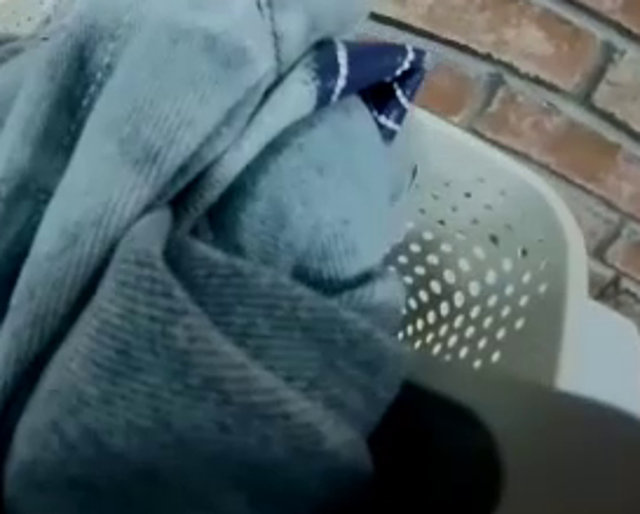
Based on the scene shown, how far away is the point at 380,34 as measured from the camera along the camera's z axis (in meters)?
0.236

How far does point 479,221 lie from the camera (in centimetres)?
17.4

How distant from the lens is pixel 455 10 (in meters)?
0.213

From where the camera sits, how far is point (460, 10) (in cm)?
21.3

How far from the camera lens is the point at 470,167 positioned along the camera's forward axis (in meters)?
0.159

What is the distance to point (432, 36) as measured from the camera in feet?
0.757

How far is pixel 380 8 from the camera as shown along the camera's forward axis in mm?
221

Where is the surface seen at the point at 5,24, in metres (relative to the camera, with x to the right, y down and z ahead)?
(-0.206, -0.158, 0.141)

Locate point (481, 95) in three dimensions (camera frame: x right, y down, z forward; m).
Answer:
(0.127, -0.109, 0.260)

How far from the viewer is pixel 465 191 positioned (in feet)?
0.552

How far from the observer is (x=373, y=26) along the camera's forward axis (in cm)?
23.3
